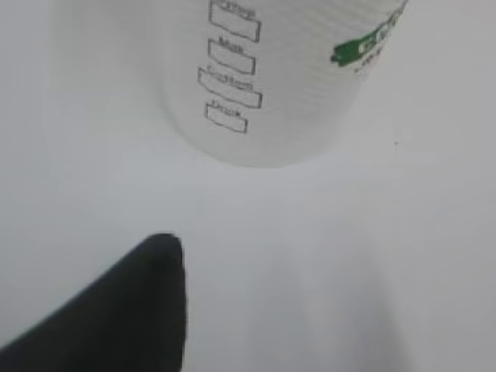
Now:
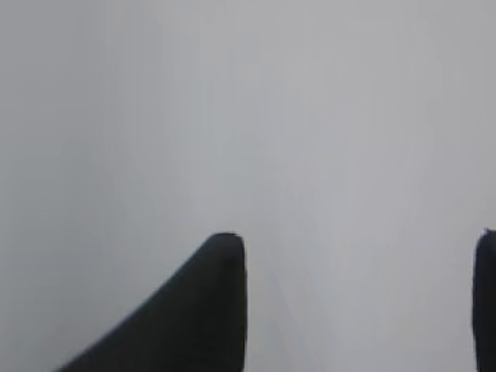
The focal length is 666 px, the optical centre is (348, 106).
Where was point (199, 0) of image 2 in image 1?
out of view
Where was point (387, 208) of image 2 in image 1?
out of view
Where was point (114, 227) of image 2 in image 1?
out of view
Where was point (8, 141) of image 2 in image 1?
out of view
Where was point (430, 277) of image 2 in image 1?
out of view
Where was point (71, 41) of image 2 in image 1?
out of view
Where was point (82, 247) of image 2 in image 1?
out of view
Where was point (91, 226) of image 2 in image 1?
out of view
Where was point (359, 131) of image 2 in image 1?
out of view
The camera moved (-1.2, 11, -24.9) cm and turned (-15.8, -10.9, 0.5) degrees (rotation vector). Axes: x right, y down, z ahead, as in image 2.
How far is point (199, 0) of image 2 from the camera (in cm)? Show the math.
Match in image 1: out of view, so can't triangulate
Estimated depth ≈ 38.8 cm
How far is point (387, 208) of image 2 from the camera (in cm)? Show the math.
Match in image 1: out of view, so can't triangulate
Estimated depth ≈ 34.1 cm
